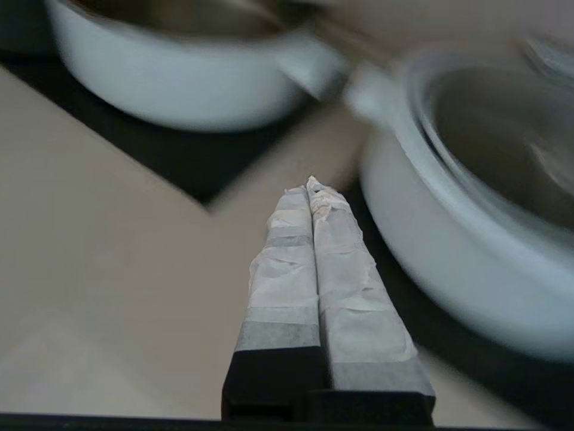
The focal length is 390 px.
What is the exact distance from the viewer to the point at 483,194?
28.8 centimetres

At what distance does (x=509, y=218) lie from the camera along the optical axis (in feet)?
0.923

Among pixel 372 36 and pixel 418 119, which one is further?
pixel 372 36

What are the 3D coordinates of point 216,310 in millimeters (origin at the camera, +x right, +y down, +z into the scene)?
(-60, 81, 327)

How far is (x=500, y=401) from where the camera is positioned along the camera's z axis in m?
0.315

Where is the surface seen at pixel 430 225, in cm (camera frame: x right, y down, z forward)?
(12.0, 0.9, 32.4)

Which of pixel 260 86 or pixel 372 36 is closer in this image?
pixel 260 86

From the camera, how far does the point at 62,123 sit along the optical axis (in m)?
0.420

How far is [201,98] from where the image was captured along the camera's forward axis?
1.351 ft

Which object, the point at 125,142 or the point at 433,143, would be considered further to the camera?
the point at 125,142

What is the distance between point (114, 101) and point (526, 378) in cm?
48.5

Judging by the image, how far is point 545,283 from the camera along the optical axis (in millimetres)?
280

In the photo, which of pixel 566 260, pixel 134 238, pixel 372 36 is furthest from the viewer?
pixel 372 36

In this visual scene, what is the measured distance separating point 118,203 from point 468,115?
38.0cm

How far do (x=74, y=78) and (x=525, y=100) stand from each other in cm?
52.4

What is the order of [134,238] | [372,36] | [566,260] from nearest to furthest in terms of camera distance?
[566,260] → [134,238] → [372,36]

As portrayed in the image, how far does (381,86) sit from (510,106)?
0.162 m

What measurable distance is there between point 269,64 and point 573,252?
1.048ft

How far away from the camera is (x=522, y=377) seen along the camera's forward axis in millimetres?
329

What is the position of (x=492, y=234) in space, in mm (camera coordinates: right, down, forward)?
(147, 14, 279)

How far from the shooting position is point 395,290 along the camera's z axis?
0.361m

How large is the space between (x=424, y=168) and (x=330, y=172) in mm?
150

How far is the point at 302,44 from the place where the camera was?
416mm
